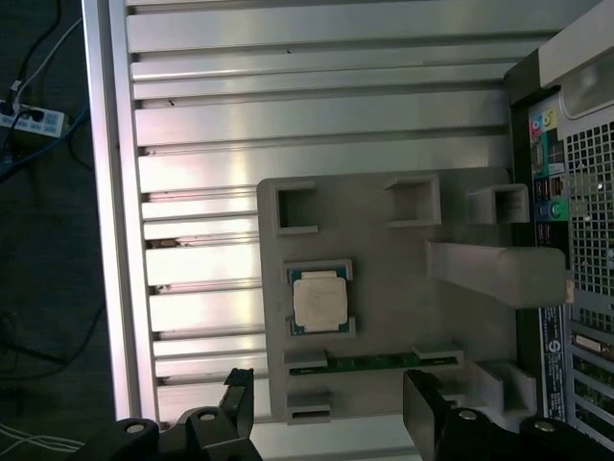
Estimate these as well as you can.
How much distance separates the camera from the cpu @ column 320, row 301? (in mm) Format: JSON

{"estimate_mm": 308}

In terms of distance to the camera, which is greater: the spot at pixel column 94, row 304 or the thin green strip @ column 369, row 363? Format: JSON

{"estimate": "spot at pixel column 94, row 304"}

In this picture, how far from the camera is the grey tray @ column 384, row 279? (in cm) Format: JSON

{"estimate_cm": 32.3}

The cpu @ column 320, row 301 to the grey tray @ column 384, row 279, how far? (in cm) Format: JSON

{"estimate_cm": 5.9}

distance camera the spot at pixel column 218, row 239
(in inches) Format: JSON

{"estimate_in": 12.8}

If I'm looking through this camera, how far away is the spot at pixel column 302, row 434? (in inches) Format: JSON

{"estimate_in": 13.1}

